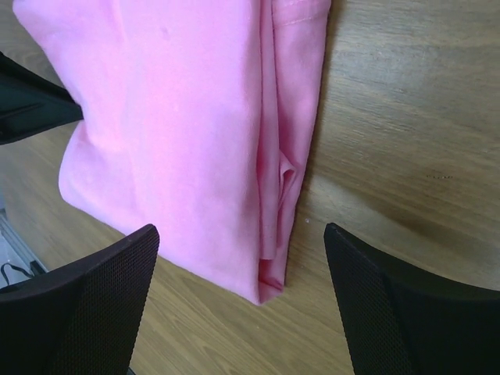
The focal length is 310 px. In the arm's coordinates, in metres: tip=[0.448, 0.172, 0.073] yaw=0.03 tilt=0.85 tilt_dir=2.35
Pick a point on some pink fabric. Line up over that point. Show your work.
Pink fabric: at (197, 93)
Going straight down, the gripper lands at: (283, 206)
Error right in the picture ≈ -0.048 m
Error up in the picture ≈ 0.064 m
Picture right, in the arm's axes = (cos(yaw), sin(yaw)) = (cos(0.03), sin(0.03)) = (1.000, 0.030)
Picture up, in the arm's axes = (-sin(yaw), cos(yaw)) = (-0.030, 1.000)
Move = error right × picture right + error up × picture up = -0.048 × (1.000, 0.030) + 0.064 × (-0.030, 1.000) = (-0.050, 0.063) m
Target = tip + move = (0.448, 0.172) + (-0.050, 0.063) = (0.398, 0.235) m
Length of the move = √((-0.050)² + 0.063²) = 0.080 m
Lined up to begin with (within 0.02 m)? 0.080 ≥ 0.02, so no
